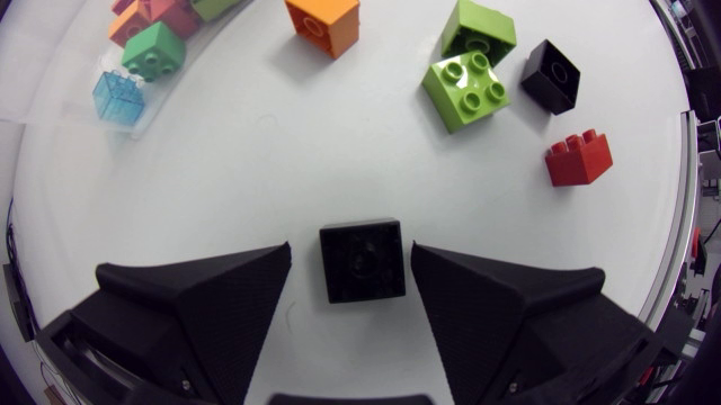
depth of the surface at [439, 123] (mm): 120
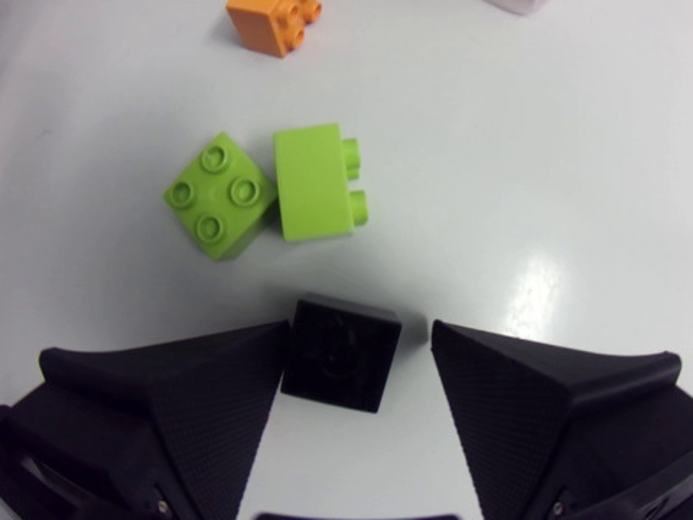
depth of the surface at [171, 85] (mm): 116
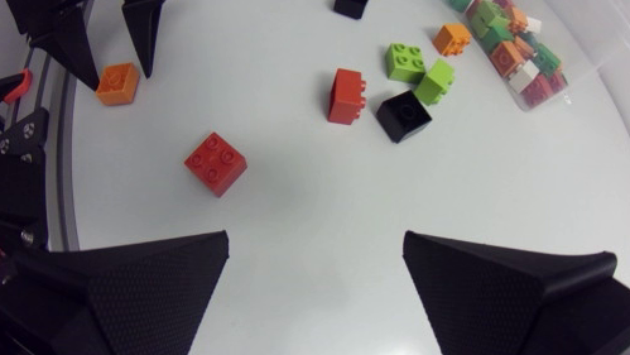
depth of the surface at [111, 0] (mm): 255
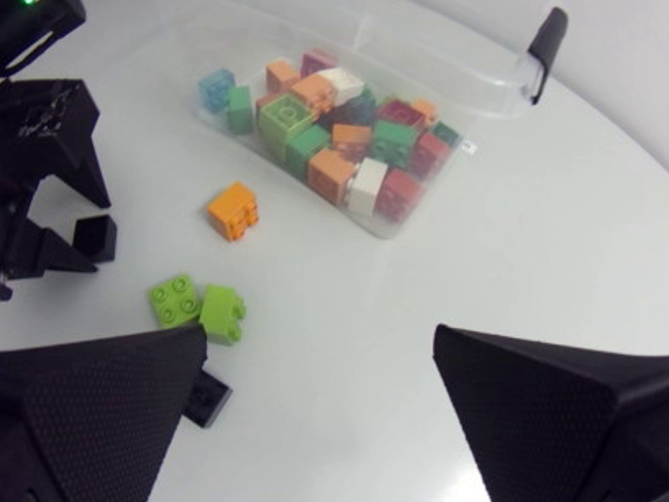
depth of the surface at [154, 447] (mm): 70
